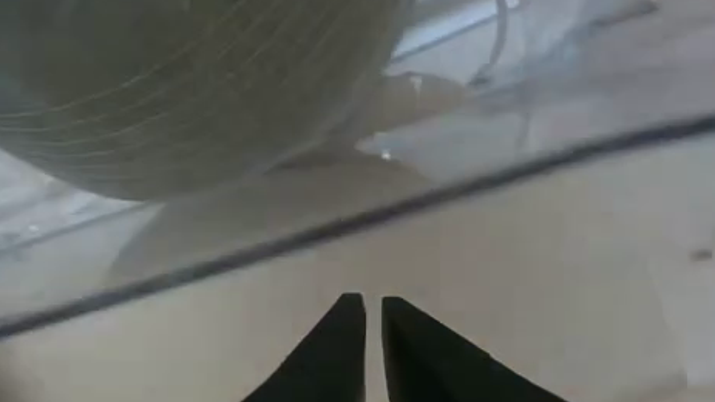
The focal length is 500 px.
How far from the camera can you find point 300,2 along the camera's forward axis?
113mm

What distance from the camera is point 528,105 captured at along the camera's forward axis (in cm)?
12.4

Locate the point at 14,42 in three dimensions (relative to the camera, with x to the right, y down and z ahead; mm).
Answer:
(-70, -33, 98)

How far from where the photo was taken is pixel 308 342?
0.264ft

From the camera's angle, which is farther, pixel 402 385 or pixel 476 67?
pixel 476 67

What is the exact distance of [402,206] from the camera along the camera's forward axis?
0.436 ft

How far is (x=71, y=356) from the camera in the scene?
144 millimetres

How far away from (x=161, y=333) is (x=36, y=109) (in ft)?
0.23

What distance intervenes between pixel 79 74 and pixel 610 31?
120mm

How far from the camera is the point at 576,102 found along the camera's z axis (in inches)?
4.86

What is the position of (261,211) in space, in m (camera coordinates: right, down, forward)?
(-0.027, 0.003, 0.136)

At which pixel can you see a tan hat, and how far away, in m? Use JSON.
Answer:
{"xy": [133, 65], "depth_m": 0.106}

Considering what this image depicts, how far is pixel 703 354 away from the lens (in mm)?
134

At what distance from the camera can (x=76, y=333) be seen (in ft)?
0.47

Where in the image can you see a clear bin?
[286,234]

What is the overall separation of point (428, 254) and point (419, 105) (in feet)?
0.12

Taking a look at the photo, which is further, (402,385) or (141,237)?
(141,237)

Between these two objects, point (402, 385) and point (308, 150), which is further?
point (308, 150)

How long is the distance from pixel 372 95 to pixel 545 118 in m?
0.04
